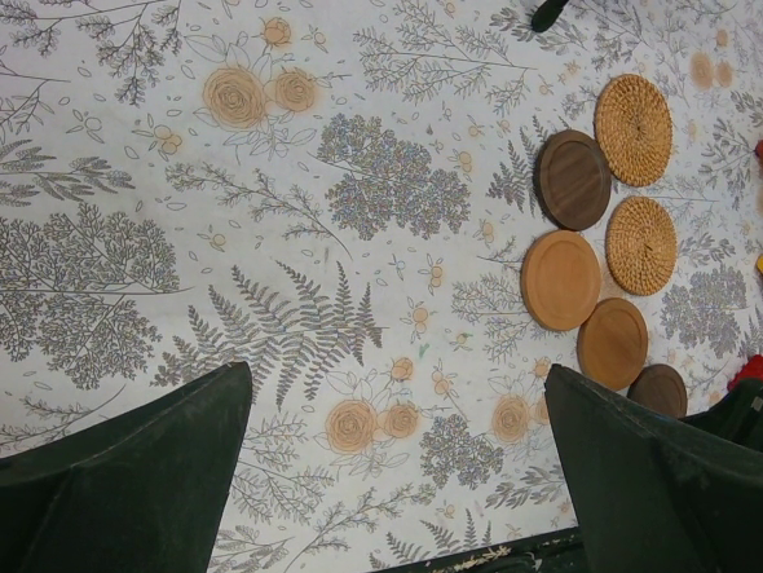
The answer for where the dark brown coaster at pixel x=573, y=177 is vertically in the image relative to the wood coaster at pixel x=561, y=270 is up.
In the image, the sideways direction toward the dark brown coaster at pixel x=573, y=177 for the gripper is right.
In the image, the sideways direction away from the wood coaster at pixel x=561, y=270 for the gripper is left.
